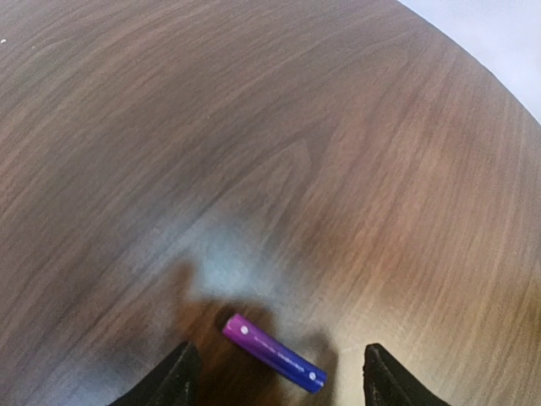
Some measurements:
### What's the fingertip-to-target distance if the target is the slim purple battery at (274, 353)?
~0.3 cm

